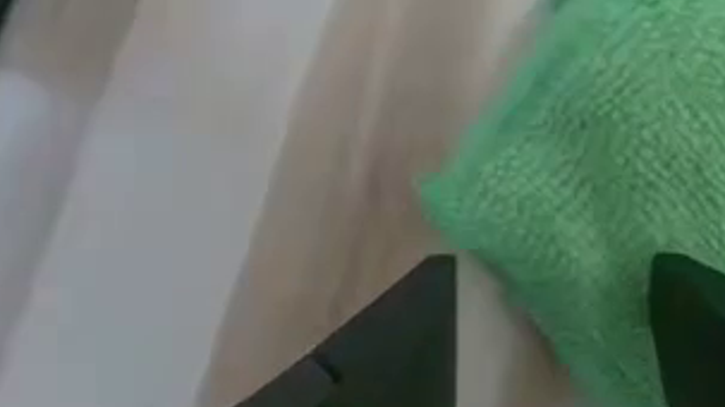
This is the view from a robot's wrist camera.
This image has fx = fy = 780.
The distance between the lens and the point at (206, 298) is 5.0 inches.
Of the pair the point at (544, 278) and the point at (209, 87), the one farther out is the point at (209, 87).
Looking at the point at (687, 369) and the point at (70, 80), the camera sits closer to the point at (687, 369).
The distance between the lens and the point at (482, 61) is 4.8 inches.
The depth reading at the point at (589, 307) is 4.3 inches.
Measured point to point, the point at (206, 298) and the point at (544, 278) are 2.1 inches apart.
